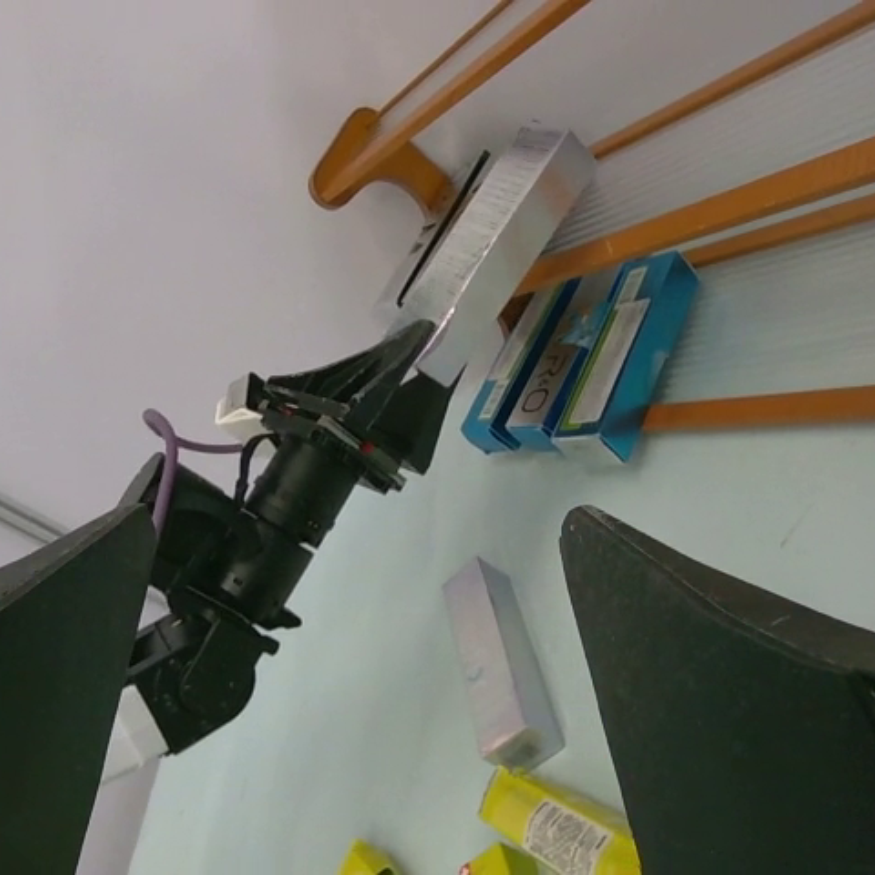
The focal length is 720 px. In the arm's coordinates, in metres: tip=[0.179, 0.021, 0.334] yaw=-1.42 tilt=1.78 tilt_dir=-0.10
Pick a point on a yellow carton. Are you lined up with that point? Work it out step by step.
Yellow carton: at (567, 830)
Spot straight below the gripper: right of the picture
Gap right in the picture ≈ -0.156 m
Gap up in the picture ≈ 0.097 m
Picture right, in the arm's axes = (cos(yaw), sin(yaw)) = (cos(-1.42), sin(-1.42)) = (0.150, -0.989)
Picture up, in the arm's axes = (-sin(yaw), cos(yaw)) = (0.989, 0.150)
Move = gap right × picture right + gap up × picture up = -0.156 × (0.150, -0.989) + 0.097 × (0.989, 0.150) = (0.073, 0.169) m
New position = tip + move = (0.179, 0.021) + (0.073, 0.169) = (0.252, 0.190) m
Length of the move = √(0.073² + 0.169²) = 0.184 m
Lined up (within 0.02 m)? 0.184 ≥ 0.02, so no
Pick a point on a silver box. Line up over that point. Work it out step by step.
Silver box: at (511, 711)
Spot straight below the gripper: right of the picture
Gap right in the picture ≈ -0.176 m
Gap up in the picture ≈ 0.182 m
Picture right, in the arm's axes = (cos(yaw), sin(yaw)) = (cos(-1.42), sin(-1.42)) = (0.150, -0.989)
Picture up, in the arm's axes = (-sin(yaw), cos(yaw)) = (0.989, 0.150)
Move = gap right × picture right + gap up × picture up = -0.176 × (0.150, -0.989) + 0.182 × (0.989, 0.150) = (0.154, 0.201) m
New position = tip + move = (0.179, 0.021) + (0.154, 0.201) = (0.333, 0.222) m
Length of the move = √(0.154² + 0.201²) = 0.253 m
Lined up already (within 0.02 m)? 0.253 ≥ 0.02, so no
